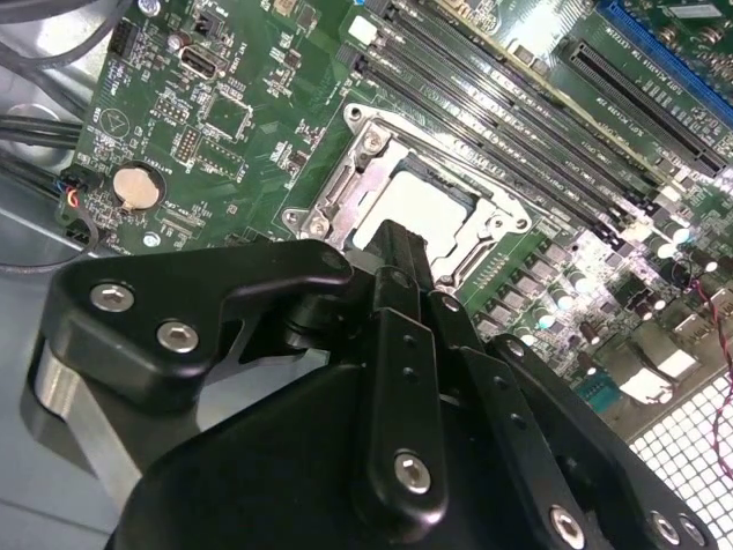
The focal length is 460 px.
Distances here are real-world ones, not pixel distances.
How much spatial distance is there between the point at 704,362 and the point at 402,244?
0.189m

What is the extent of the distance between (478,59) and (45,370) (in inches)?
7.07

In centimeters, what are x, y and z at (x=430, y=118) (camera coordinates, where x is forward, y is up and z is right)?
(19.6, 6.7, 2.8)

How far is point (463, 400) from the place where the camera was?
3.63 inches

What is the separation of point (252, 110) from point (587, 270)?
182 millimetres

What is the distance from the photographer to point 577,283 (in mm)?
231

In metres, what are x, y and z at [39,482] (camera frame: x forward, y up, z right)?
(0.134, -0.061, -0.097)

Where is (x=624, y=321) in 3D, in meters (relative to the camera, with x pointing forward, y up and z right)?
(0.253, -0.026, 0.144)

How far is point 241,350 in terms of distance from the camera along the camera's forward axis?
0.097 meters

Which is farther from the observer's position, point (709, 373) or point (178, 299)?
point (709, 373)

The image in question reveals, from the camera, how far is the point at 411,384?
8.1 cm

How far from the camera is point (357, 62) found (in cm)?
17.4

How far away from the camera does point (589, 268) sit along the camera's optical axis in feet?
0.774

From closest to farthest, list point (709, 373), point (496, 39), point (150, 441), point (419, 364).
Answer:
point (150, 441)
point (419, 364)
point (496, 39)
point (709, 373)

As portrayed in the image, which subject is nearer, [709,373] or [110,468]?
[110,468]

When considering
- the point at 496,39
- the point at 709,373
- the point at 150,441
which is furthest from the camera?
the point at 709,373

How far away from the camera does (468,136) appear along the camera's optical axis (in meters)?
0.200

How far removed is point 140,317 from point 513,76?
0.574 feet

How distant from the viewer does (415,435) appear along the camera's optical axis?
7.0 cm

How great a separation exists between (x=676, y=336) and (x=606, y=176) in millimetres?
98

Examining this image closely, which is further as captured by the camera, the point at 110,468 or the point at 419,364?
the point at 419,364

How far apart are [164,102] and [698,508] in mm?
297

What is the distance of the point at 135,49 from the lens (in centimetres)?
18.2
